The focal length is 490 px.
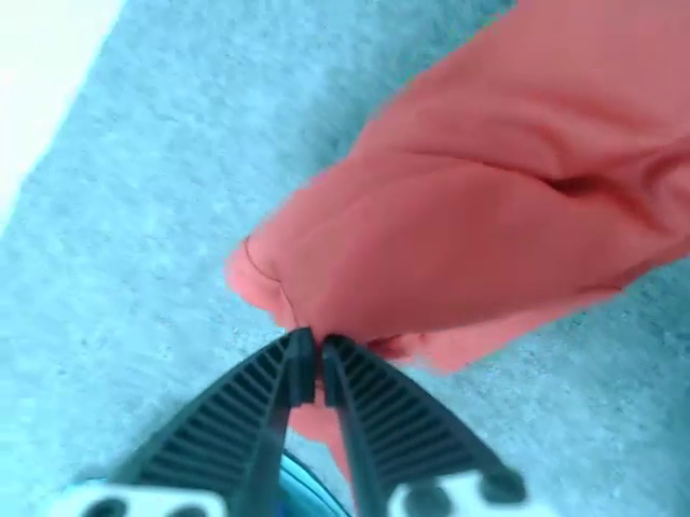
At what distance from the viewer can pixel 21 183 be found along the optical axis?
395 mm

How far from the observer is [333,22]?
293 millimetres

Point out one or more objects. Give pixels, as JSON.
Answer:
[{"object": "red cotton shirt", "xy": [485, 238]}]

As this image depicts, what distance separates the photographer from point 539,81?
18.5cm

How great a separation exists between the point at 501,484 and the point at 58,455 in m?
0.435

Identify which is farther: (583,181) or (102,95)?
(102,95)

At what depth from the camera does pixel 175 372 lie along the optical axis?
351mm

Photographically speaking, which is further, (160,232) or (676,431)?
(160,232)

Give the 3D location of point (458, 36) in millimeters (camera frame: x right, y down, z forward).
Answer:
(63, -122, 267)

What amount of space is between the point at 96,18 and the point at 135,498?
1.231 ft

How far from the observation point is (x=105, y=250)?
1.209ft

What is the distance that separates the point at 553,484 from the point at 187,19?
14.32 inches

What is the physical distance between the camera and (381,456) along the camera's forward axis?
0.283 feet

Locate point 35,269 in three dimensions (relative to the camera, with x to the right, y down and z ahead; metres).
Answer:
(-0.250, 0.008, 0.397)

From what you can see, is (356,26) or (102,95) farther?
(102,95)

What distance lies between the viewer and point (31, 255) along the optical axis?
0.397 meters

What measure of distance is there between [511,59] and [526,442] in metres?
0.195

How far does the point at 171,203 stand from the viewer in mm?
344
